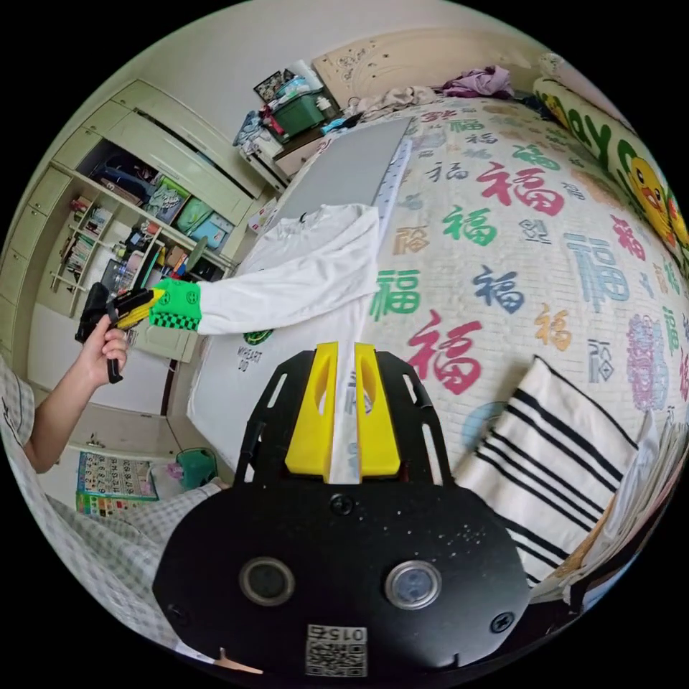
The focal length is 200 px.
In terms of distance from the camera, does the surface at (227,455) exceed the surface at (262,257)? Reply YES or NO. -> NO
Which one is closer to the lens, the surface at (189,209) or the surface at (435,196), in this image? -> The surface at (435,196), I think.
How much further from the camera does the surface at (313,188) appear to be than the surface at (431,379)? -> 42.9 centimeters more distance.
distance camera the surface at (479,238) -> It's roughly 35.9 centimeters from the lens.
I want to know how far the surface at (435,196) is from the surface at (431,379). -> About 51.1 centimeters, straight-line.
